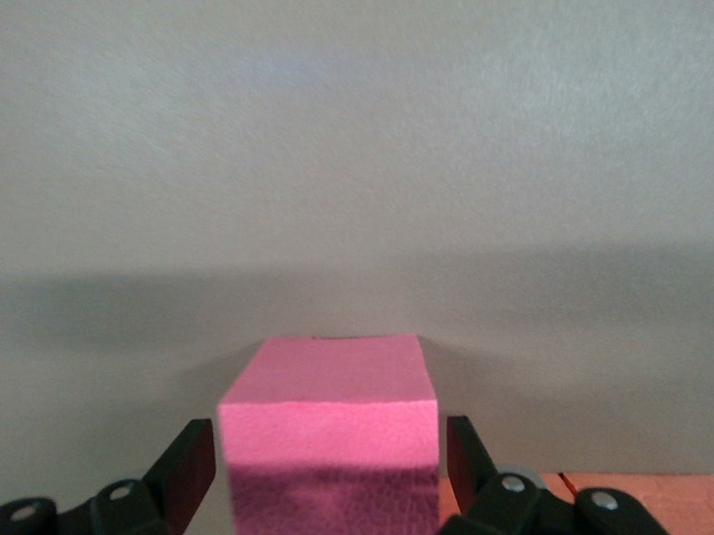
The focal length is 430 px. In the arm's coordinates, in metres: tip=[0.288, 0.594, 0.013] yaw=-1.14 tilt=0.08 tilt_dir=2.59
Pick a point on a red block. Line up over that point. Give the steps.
Red block: at (326, 429)
Going straight down, the gripper lands at: (331, 426)
Gap right in the image ≈ 0.004 m
Gap up in the image ≈ 0.020 m
Image right, in the arm's axes = (cos(yaw), sin(yaw)) = (cos(-1.14), sin(-1.14)) = (0.418, -0.909)
Image up, in the arm's axes = (-sin(yaw), cos(yaw)) = (0.909, 0.418)
Move = gap right × image right + gap up × image up = 0.004 × (0.418, -0.909) + 0.020 × (0.909, 0.418) = (0.020, 0.005) m
Target = tip + move = (0.288, 0.594) + (0.020, 0.005) = (0.308, 0.599) m
Length of the move = √(0.020² + 0.005²) = 0.021 m
Already lined up (within 0.02 m)? 0.021 ≥ 0.02, so no
